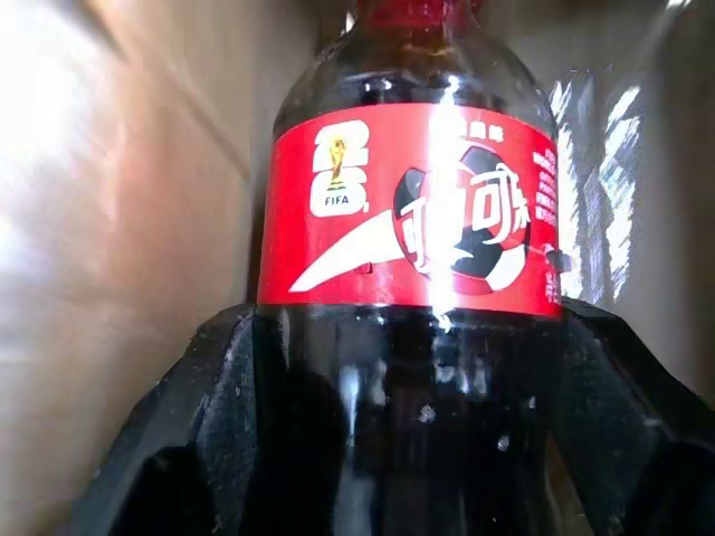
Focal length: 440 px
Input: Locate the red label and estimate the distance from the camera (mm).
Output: (408, 222), 68 mm
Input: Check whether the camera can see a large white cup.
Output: No
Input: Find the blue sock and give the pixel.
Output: This photo doesn't show any blue sock.
